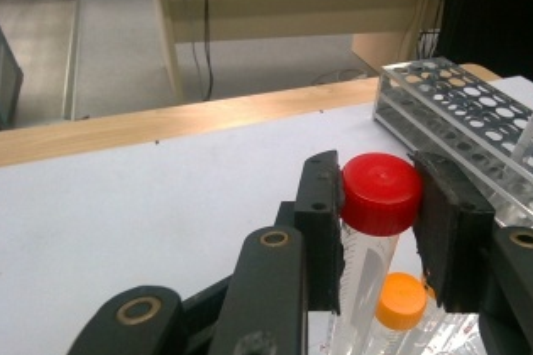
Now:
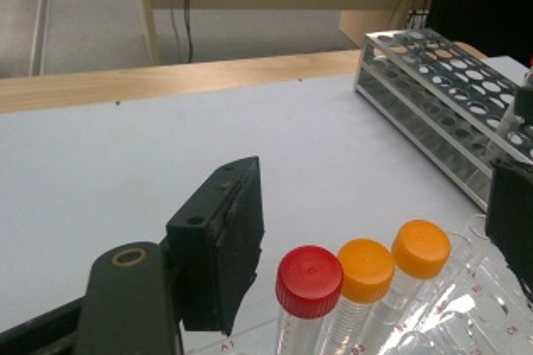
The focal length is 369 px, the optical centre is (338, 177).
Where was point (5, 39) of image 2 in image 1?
[41, 78]
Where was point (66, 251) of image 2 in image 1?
[122, 282]
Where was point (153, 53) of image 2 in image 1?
[175, 84]
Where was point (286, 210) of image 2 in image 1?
hidden
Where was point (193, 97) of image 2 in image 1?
[224, 133]
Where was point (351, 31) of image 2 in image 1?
[363, 52]
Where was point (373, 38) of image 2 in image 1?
[388, 70]
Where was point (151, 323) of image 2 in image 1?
on the gripper
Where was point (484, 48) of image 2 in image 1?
[497, 67]
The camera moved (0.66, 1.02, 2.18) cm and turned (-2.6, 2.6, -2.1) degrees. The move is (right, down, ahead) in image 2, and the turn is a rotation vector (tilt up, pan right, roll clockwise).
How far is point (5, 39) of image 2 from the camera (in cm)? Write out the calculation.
Match in image 1: (41, 78)
Lens distortion: small
Without the rotation = (41, 78) rotated by (2.6, -2.6, 2.1) degrees = (12, 44)
Shift in x = 12 - 5 = 7 px, too small to triangulate
Estimated depth ≈ 167.3 cm
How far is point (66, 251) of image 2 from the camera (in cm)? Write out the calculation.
Match in image 1: (122, 282)
Lens distortion: small
Without the rotation = (122, 282) rotated by (2.6, -2.6, 2.1) degrees = (98, 258)
Shift in x = 98 - 66 = 32 px
Pixels from centre = 98 - 338 = -240 px
Depth = (focal length * move right - pixels from centre * move ahead) / shift = (369 * 0.66 - (-240) * 2.18) / 32 = (243.54 - (-523.2)) / 32 = 766.74 / 32 = 24.0 cm
